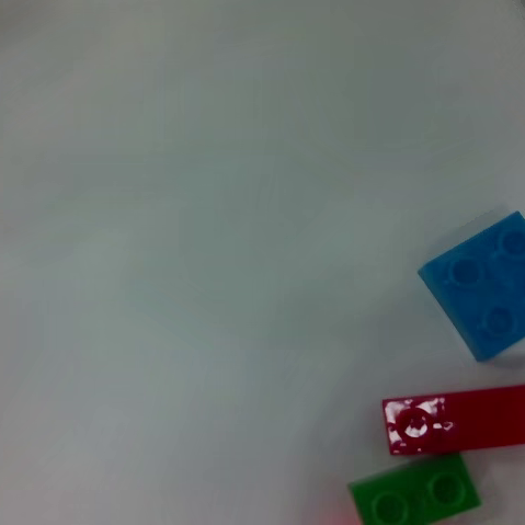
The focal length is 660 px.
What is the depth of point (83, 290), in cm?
21.0
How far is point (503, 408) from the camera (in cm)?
18.1
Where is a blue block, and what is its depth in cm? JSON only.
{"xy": [497, 284], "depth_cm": 18.9}
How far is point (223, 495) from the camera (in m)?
0.195
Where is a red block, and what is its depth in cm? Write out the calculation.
Pixel: (441, 423)
Edges: (472, 391), (479, 447)
Apparent size = sqrt((479 - 472)^2 + (447 - 391)^2) = 56 px
True size: about 1.5 cm
Distance = focal length * true size / apparent size = 660 * 1.5 / 56 = 17.7 cm
